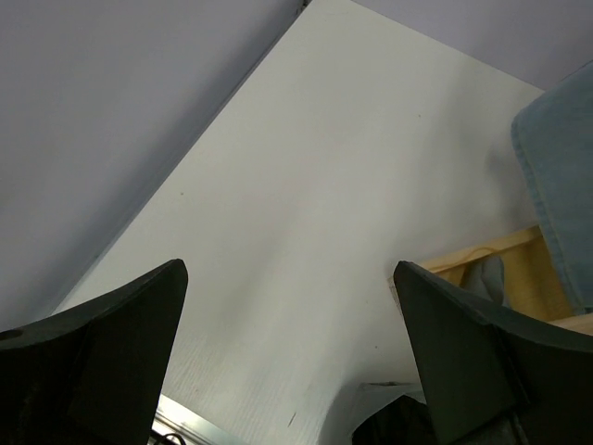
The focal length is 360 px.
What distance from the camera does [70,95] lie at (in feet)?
1.044

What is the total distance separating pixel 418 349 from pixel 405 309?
0.058 ft

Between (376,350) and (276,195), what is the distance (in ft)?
0.765

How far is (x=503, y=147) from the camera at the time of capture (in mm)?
570

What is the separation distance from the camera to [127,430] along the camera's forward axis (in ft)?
0.323

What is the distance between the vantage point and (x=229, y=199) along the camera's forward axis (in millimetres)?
478

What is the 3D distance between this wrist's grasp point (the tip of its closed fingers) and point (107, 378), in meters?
0.078

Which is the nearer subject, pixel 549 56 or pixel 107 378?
pixel 107 378

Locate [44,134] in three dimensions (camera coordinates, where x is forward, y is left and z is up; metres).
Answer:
(0.314, 0.222, 0.080)

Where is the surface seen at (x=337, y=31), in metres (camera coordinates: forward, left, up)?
(0.630, -0.070, 0.340)

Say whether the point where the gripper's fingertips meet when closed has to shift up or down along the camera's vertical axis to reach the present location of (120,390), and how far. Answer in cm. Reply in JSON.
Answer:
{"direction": "down", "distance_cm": 2.4}

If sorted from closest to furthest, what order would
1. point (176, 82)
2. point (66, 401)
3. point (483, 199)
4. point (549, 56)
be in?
1. point (66, 401)
2. point (176, 82)
3. point (483, 199)
4. point (549, 56)

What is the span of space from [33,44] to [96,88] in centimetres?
7.7

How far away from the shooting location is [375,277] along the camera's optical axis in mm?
457

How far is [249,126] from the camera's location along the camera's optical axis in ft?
1.733

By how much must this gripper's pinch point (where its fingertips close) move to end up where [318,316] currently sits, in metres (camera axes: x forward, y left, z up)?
(0.281, -0.026, -0.089)

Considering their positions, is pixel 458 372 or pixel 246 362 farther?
pixel 246 362

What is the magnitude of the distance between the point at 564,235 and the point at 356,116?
31.9 centimetres

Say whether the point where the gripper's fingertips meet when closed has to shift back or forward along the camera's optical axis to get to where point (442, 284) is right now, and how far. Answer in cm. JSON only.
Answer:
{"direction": "back", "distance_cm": 3.4}

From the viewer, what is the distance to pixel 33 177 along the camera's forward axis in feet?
1.071

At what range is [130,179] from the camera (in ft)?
1.533

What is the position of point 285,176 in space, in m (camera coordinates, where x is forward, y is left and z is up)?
(0.501, 0.017, 0.068)

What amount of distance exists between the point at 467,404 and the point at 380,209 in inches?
16.49

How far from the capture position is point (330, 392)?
1.308ft

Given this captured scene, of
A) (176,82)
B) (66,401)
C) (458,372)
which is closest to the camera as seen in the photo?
(66,401)

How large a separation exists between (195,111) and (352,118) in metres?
0.236

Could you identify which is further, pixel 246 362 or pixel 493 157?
pixel 493 157
